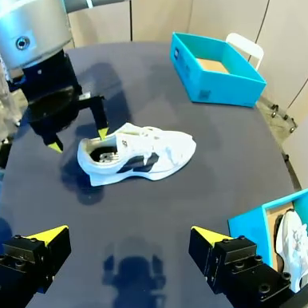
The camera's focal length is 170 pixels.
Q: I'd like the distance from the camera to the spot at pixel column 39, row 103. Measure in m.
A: Close to 0.170 metres.
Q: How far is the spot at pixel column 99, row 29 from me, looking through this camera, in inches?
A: Looks like 55.8 inches.
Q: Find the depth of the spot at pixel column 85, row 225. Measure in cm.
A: 34.0 centimetres.
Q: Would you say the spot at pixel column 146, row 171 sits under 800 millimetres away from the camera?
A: Yes
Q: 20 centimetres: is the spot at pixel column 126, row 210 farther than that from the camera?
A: Yes
